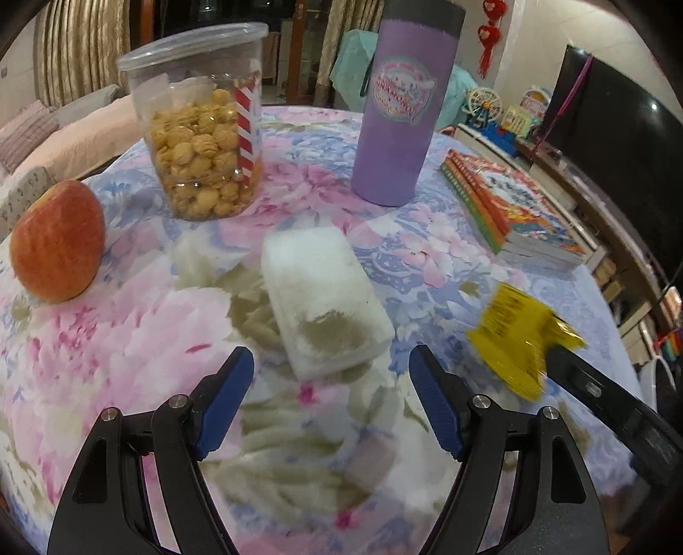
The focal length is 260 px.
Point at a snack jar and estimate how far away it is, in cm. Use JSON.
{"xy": [195, 83], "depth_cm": 11.1}
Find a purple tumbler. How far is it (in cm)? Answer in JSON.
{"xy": [423, 72], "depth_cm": 13.4}
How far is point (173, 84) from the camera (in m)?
0.104
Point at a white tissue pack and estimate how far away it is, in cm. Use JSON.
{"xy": [331, 316], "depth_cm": 11.6}
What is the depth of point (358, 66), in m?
1.440
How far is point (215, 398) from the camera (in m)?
0.074
